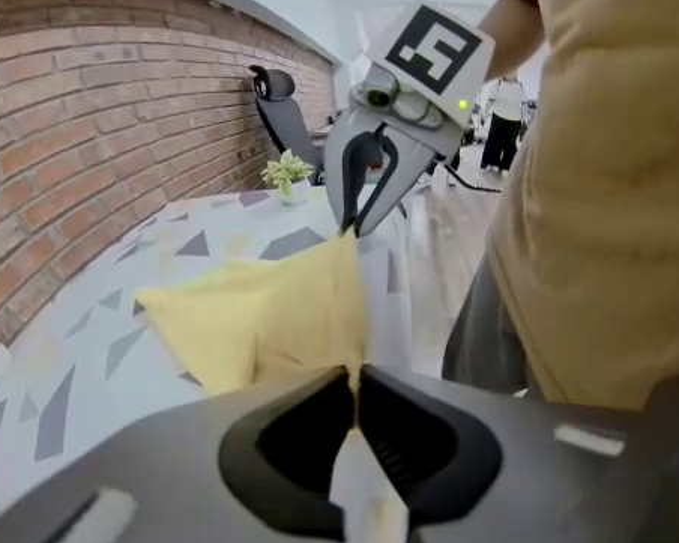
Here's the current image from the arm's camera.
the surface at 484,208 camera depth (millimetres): 1831
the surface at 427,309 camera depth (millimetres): 1088
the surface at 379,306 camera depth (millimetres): 211
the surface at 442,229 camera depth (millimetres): 1621
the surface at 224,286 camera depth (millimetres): 246
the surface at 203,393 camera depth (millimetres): 155
